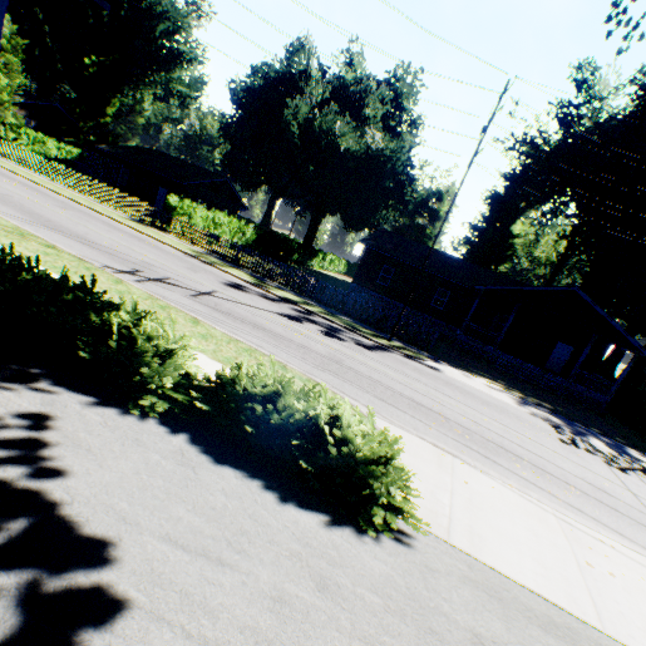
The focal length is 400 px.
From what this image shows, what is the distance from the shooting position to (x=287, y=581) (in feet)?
12.6

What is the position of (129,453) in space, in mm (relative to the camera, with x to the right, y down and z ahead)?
(-2325, 1577, 4714)

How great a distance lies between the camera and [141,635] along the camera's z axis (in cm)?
284

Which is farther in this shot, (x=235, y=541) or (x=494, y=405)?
(x=494, y=405)

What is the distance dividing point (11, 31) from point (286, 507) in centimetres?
4035

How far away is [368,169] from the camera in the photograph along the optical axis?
4134cm

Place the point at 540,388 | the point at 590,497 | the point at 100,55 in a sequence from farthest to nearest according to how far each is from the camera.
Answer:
1. the point at 100,55
2. the point at 540,388
3. the point at 590,497

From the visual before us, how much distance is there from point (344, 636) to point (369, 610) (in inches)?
18.8

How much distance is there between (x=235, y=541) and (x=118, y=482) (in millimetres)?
1413

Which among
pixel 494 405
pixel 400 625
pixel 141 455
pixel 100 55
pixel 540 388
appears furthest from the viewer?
pixel 100 55

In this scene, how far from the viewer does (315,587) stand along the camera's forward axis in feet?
12.7

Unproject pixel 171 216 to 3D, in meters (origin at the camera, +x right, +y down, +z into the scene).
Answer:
(-9.57, -6.66, 25.61)

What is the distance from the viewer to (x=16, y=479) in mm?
3730

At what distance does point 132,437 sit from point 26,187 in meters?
22.7

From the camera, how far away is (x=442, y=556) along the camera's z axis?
5175 millimetres

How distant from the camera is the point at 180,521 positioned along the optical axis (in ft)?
13.2

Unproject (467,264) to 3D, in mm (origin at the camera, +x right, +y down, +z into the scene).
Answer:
(13063, -5250, 36944)

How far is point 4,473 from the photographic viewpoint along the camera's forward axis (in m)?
3.74

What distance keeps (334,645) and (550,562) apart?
438cm

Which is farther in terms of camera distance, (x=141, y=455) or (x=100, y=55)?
(x=100, y=55)

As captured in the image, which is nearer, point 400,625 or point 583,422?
point 400,625

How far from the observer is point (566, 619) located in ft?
16.2

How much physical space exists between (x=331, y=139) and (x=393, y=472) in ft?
118
